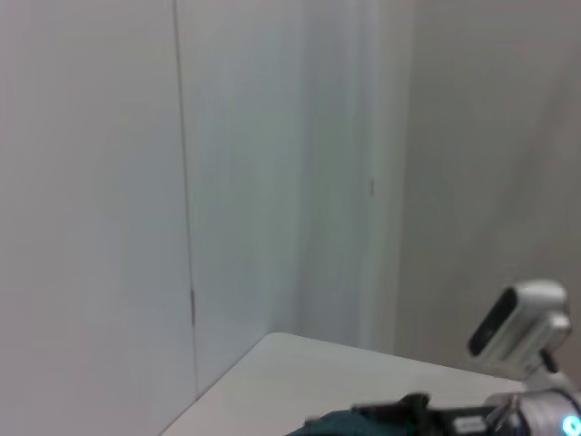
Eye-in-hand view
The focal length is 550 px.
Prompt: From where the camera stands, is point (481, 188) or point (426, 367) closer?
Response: point (426, 367)

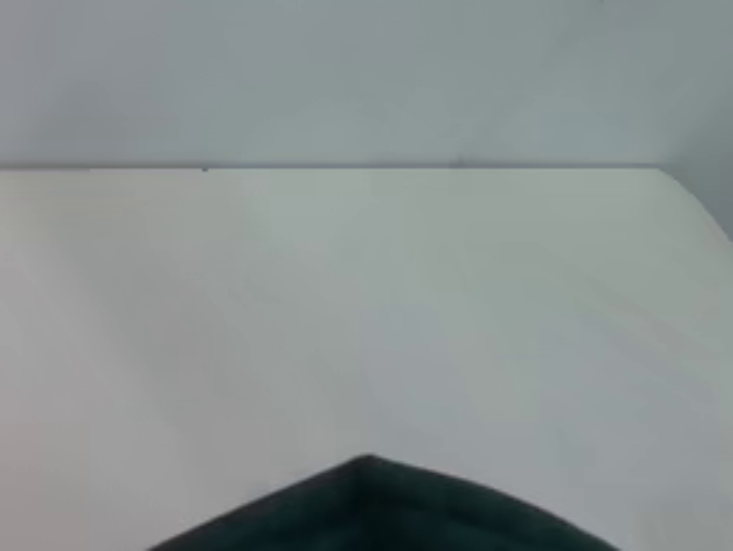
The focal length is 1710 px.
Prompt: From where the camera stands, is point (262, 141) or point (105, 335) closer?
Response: point (105, 335)

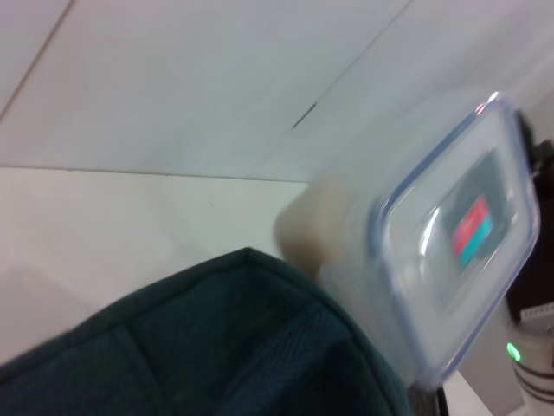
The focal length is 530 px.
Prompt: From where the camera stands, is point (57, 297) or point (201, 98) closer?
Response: point (57, 297)

